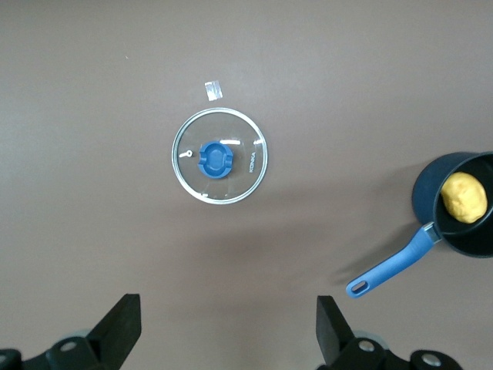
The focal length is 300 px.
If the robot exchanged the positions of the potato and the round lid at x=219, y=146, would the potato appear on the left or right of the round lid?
Left
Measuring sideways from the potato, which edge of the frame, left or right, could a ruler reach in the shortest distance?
Right
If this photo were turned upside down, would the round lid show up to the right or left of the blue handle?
Right
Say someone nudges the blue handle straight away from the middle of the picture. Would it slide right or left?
Right
